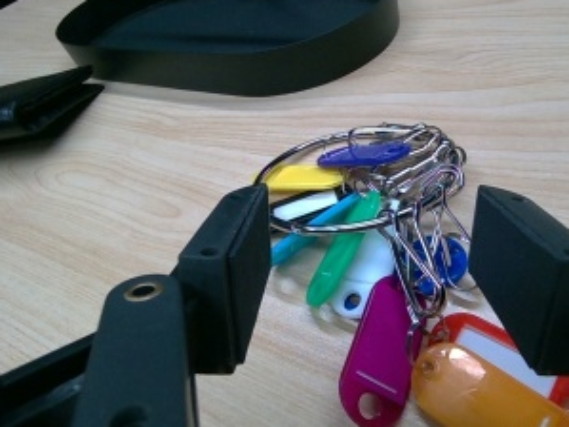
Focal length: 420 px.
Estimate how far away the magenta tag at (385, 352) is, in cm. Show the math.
Physical span ≈ 1.7 cm
Edges: (349, 352), (406, 352)
Span in pixels = 406 − 349 = 57 px
Distance = focal length × physical span ÷ span in pixels = 420 × 1.7 ÷ 57 = 12.5 cm
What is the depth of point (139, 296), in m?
0.07
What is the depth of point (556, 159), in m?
0.18
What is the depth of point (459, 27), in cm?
26.8
